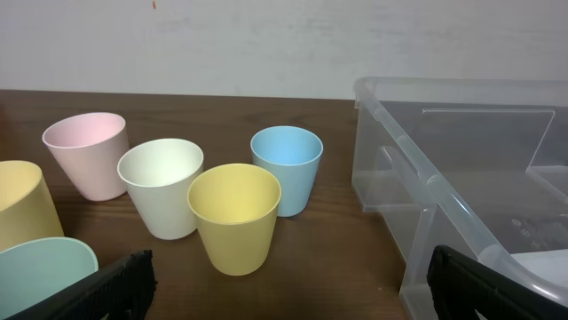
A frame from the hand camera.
the surface at (418, 64) vs the surface at (513, 286) farther = surface at (418, 64)
far object the surface at (104, 172) vs the surface at (484, 57) = surface at (484, 57)
camera proximity the surface at (43, 234) vs the surface at (78, 52) = surface at (43, 234)
